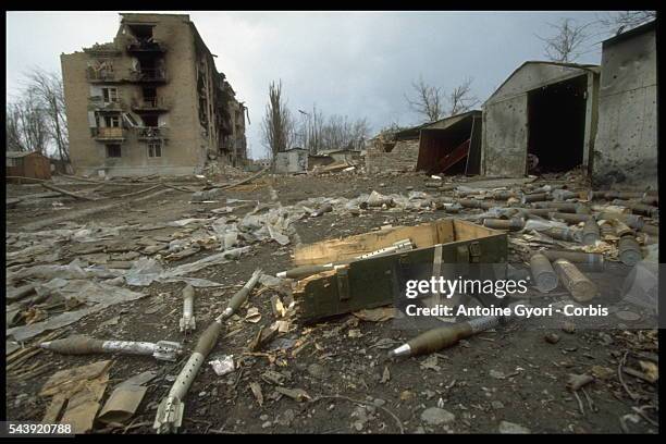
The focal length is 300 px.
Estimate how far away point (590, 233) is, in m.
3.381
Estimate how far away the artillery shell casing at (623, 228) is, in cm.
339.6
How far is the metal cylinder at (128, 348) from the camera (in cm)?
218.2
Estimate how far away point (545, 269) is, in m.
2.471
